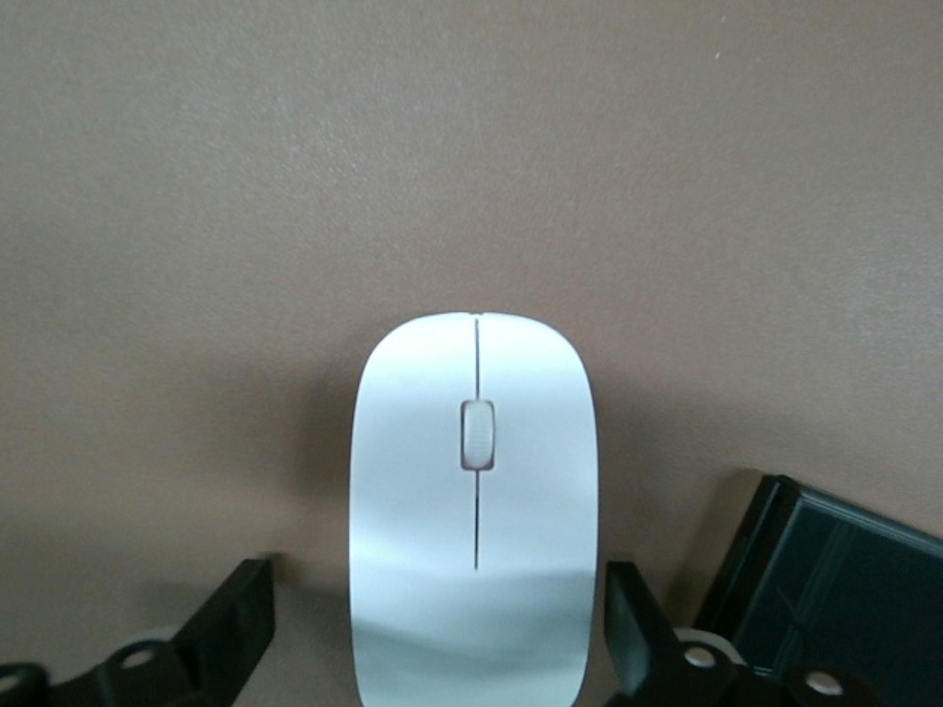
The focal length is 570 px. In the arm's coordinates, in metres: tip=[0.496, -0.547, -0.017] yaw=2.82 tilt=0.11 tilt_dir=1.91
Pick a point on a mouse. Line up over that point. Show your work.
Mouse: at (473, 508)
Where the gripper would land: (440, 575)
Gap right in the image ≈ 0.009 m
Gap up in the image ≈ 0.034 m
Image right, in the arm's axes = (cos(yaw), sin(yaw)) = (cos(2.82), sin(2.82)) = (-0.949, 0.316)
Image up, in the arm's axes = (-sin(yaw), cos(yaw)) = (-0.316, -0.949)
Move = gap right * image right + gap up * image up = 0.009 * (-0.949, 0.316) + 0.034 * (-0.316, -0.949) = (-0.019, -0.029) m
New position = tip + move = (0.496, -0.547) + (-0.019, -0.029) = (0.477, -0.576) m
Distance to move = sqrt((-0.019)^2 + (-0.029)^2) = 0.035 m
Lined up already (within 0.02 m)? 0.035 >= 0.02, so no
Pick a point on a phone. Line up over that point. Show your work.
Phone: at (840, 591)
Where the gripper would land: (440, 575)
Gap right in the image ≈ 0.105 m
Gap up in the image ≈ 0.001 m
Image right, in the arm's axes = (cos(yaw), sin(yaw)) = (cos(2.82), sin(2.82)) = (-0.949, 0.316)
Image up, in the arm's axes = (-sin(yaw), cos(yaw)) = (-0.316, -0.949)
Move = gap right * image right + gap up * image up = 0.105 * (-0.949, 0.316) + 0.001 * (-0.316, -0.949) = (-0.100, 0.032) m
New position = tip + move = (0.496, -0.547) + (-0.100, 0.032) = (0.396, -0.515) m
Distance to move = sqrt((-0.100)^2 + 0.032^2) = 0.105 m
Lined up already (within 0.02 m)? 0.105 >= 0.02, so no
